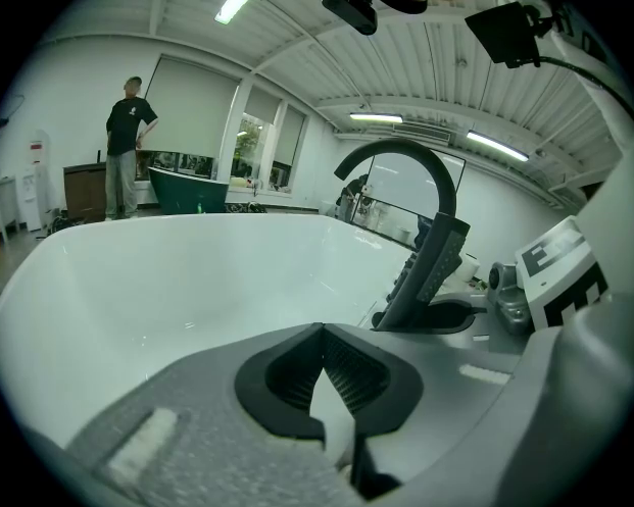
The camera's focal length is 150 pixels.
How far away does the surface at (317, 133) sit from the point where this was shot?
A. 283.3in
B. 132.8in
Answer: B
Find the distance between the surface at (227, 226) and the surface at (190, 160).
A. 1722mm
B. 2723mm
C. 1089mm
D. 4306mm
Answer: B
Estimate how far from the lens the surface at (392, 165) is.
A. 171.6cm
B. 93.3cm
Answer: A
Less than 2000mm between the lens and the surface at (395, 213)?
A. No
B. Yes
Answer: A
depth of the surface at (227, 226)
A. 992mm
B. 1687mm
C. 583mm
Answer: C
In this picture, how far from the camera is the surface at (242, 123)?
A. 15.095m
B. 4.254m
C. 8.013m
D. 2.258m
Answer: D
